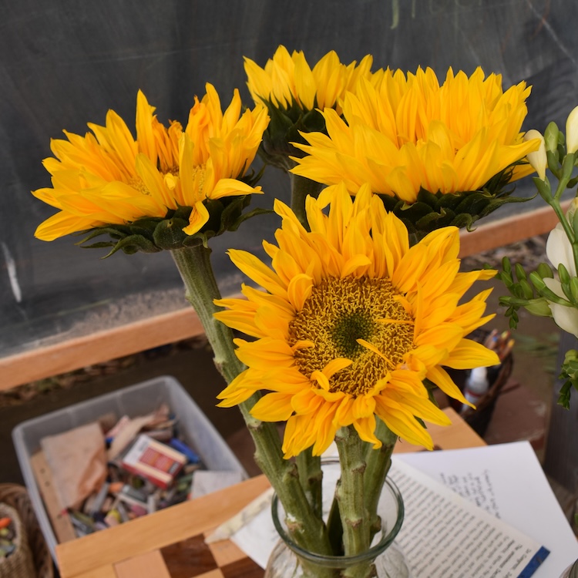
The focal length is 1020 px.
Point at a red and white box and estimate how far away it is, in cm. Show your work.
Position in the image: (153, 461)
Edge pixels: (128, 451), (179, 471)
Size in the image = sqrt((179 - 128)^2 + (471 - 451)^2) = 55 px
True size ≈ 7.7 cm
Depth = focal length * true size / size in the image = 1020 * 7.7 / 55 = 142.8 cm
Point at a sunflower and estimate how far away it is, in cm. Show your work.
Position in the image: (352, 323)
Edge pixels: (225, 406), (456, 256)
Size in the image = sqrt((456 - 225)^2 + (406 - 256)^2) = 275 px
True size ≈ 14.6 cm
Depth = focal length * true size / size in the image = 1020 * 14.6 / 275 = 54.2 cm
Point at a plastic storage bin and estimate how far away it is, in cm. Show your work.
Position in the image: (130, 408)
Edge pixels: (17, 452), (204, 415)
Size in the image = sqrt((204 - 17)^2 + (452 - 415)^2) = 191 px
True size ≈ 27.6 cm
Depth = focal length * true size / size in the image = 1020 * 27.6 / 191 = 147.4 cm
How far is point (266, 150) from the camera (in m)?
0.655
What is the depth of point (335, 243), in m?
0.559
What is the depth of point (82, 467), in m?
1.388
